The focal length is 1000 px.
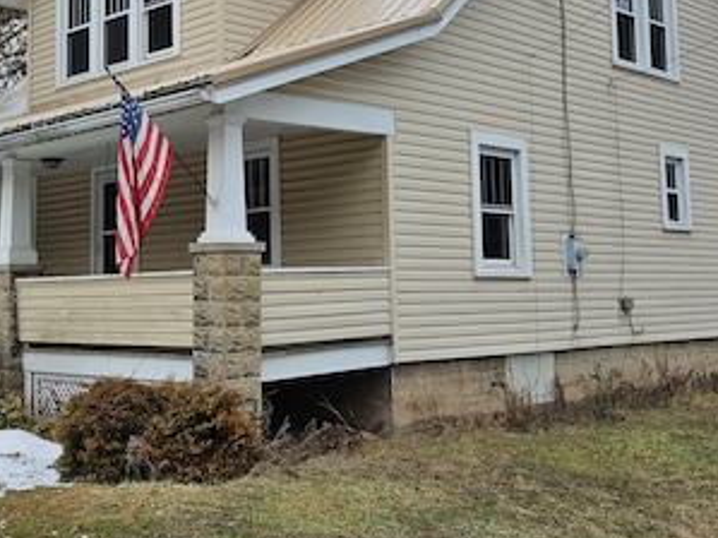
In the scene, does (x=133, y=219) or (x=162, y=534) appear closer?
(x=162, y=534)

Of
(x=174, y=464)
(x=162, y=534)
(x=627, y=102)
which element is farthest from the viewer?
(x=627, y=102)

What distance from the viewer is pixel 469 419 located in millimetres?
11157

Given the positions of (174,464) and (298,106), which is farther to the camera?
(298,106)

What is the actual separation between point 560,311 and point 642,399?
71.6 inches

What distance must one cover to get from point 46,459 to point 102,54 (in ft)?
20.0

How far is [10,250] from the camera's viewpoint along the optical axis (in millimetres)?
11029

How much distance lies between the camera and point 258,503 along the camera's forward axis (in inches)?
284

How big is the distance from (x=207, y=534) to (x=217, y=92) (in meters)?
3.63

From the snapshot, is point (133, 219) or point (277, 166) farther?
point (277, 166)

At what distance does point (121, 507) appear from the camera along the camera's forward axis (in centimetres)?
693

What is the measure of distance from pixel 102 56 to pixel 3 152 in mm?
2522

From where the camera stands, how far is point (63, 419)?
27.1 ft

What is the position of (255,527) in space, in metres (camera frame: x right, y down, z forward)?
(-0.68, 1.65, 6.58)

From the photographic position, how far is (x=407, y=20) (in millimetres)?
9711

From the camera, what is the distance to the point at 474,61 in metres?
11.5

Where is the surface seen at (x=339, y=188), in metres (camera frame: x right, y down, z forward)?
(-0.22, -0.88, 10.79)

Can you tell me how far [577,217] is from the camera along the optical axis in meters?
12.9

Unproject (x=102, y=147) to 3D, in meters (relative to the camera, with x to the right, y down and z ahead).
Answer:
(-2.93, -1.38, 11.10)

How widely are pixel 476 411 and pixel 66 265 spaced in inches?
251

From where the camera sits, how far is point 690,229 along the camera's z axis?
1508 cm

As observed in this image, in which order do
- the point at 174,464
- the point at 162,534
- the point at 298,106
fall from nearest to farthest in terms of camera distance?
the point at 162,534
the point at 174,464
the point at 298,106

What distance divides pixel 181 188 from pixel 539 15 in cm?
501
